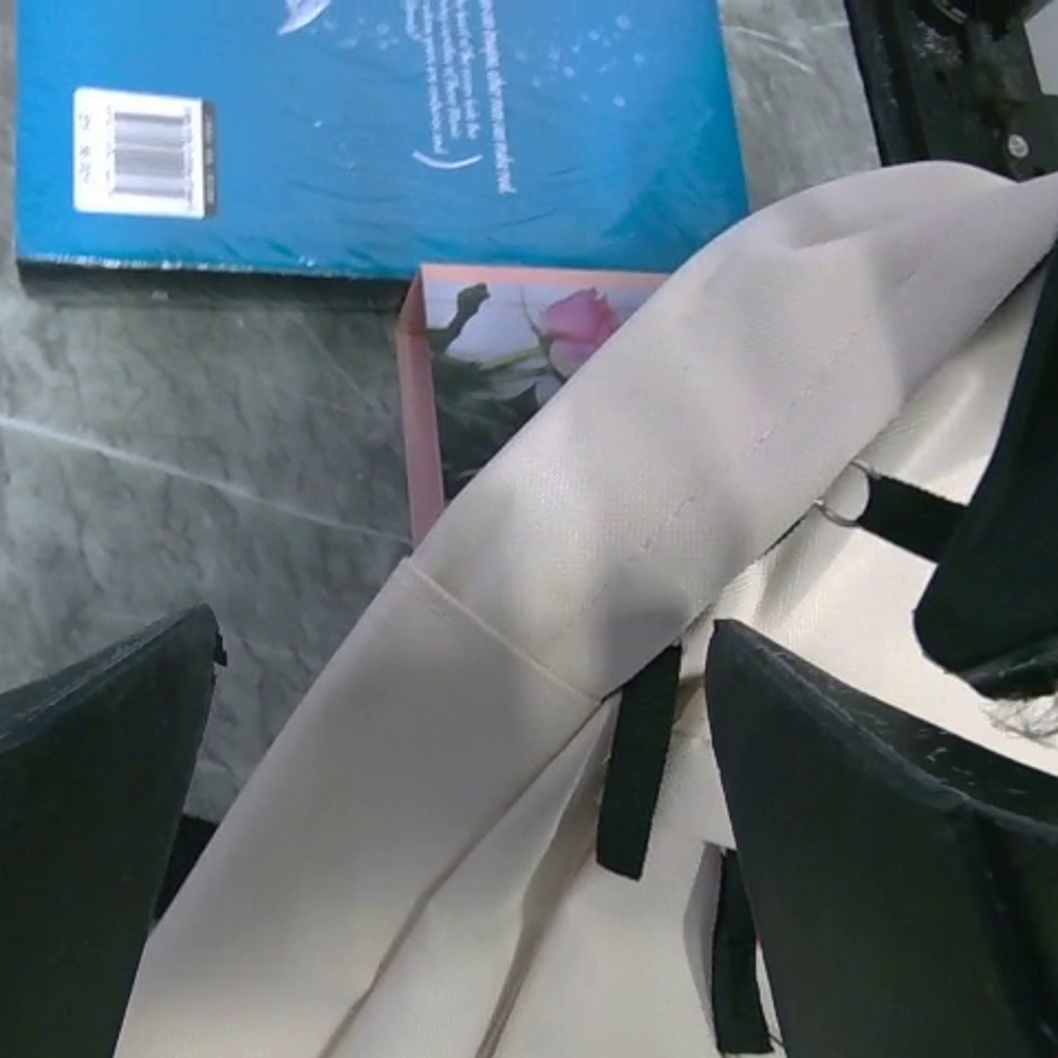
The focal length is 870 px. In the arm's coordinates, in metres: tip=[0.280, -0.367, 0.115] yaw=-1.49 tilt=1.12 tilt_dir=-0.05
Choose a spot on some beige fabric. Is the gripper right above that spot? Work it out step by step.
Beige fabric: at (395, 898)
Where the gripper would land: (446, 642)
Error right in the image ≈ -0.005 m
Error up in the image ≈ -0.048 m
Image right, in the arm's axes = (cos(yaw), sin(yaw)) = (cos(-1.49), sin(-1.49)) = (0.081, -0.997)
Image up, in the arm's axes = (-sin(yaw), cos(yaw)) = (0.997, 0.081)
Move = error right × image right + error up × image up = -0.005 × (0.081, -0.997) + (-0.048) × (0.997, 0.081) = (-0.048, 0.001) m
Target = tip + move = (0.280, -0.367) + (-0.048, 0.001) = (0.232, -0.366) m
Distance to move = √((-0.048)² + 0.001²) = 0.048 m
Lined up (within 0.02 m)? 0.048 ≥ 0.02, so no
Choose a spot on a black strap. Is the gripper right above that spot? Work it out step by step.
Black strap: at (644, 721)
Where the gripper would land: (446, 642)
Error right in the image ≈ 0.038 m
Error up in the image ≈ -0.014 m
Image right, in the arm's axes = (cos(yaw), sin(yaw)) = (cos(-1.49), sin(-1.49)) = (0.081, -0.997)
Image up, in the arm's axes = (-sin(yaw), cos(yaw)) = (0.997, 0.081)
Move = error right × image right + error up × image up = 0.038 × (0.081, -0.997) + (-0.014) × (0.997, 0.081) = (-0.011, -0.039) m
Target = tip + move = (0.280, -0.367) + (-0.011, -0.039) = (0.269, -0.406) m
Distance to move = √((-0.011)² + (-0.039)²) = 0.041 m
Lined up (within 0.02 m)? 0.041 ≥ 0.02, so no
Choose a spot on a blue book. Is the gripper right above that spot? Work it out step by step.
Blue book: at (287, 137)
Where the gripper would land: (446, 642)
Error right in the image ≈ -0.036 m
Error up in the image ≈ 0.143 m
Image right, in the arm's axes = (cos(yaw), sin(yaw)) = (cos(-1.49), sin(-1.49)) = (0.081, -0.997)
Image up, in the arm's axes = (-sin(yaw), cos(yaw)) = (0.997, 0.081)
Move = error right × image right + error up × image up = -0.036 × (0.081, -0.997) + 0.143 × (0.997, 0.081) = (0.140, 0.047) m
Target = tip + move = (0.280, -0.367) + (0.140, 0.047) = (0.420, -0.320) m
Distance to move = √(0.140² + 0.047²) = 0.148 m
Lined up (within 0.02 m)? 0.148 ≥ 0.02, so no
